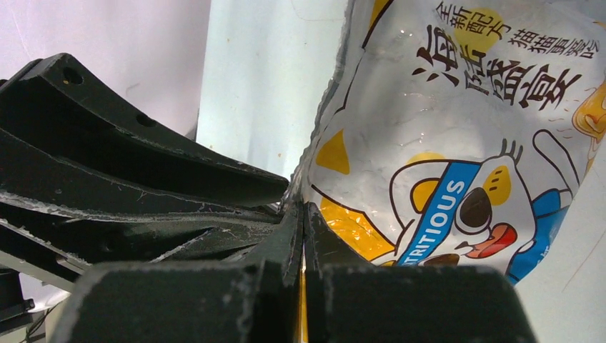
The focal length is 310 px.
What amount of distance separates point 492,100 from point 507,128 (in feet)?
0.069

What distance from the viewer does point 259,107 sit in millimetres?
548

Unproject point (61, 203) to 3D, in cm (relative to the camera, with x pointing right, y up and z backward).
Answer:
(-8.3, -1.0, -10.3)

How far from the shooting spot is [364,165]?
0.146 metres

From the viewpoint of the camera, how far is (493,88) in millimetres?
157

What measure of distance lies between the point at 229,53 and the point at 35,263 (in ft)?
1.754

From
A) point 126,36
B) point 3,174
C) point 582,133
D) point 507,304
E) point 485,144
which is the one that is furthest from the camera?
point 126,36

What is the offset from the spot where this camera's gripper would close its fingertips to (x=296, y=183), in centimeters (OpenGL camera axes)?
(-0.4, 1.2, 0.3)

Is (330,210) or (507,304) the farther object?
(330,210)

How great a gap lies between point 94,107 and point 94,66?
22.16 inches

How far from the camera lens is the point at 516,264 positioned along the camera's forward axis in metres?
0.184

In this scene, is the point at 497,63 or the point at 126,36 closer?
the point at 497,63

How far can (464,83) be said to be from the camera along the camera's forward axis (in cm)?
14.2

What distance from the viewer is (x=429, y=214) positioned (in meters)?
0.156

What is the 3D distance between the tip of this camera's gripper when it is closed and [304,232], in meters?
0.046

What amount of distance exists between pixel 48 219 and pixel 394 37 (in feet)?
0.503

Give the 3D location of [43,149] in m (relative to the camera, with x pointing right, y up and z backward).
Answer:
(-0.104, 0.009, -0.121)

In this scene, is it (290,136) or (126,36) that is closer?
(290,136)

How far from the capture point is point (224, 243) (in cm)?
14.8

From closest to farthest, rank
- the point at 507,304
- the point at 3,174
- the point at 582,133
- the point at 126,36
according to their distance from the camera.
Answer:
the point at 507,304, the point at 3,174, the point at 582,133, the point at 126,36

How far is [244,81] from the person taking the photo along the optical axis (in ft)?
1.855

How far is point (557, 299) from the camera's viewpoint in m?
0.295

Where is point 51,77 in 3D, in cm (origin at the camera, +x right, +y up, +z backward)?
(-9.9, 3.7, -11.9)

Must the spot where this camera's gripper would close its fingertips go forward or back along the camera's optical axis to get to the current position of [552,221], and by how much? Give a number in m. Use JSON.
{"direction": "forward", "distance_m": 0.028}

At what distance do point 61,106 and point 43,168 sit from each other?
0.107 feet

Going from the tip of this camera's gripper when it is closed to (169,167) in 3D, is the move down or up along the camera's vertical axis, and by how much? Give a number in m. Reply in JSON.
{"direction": "up", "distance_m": 0.020}

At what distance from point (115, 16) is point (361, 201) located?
634mm
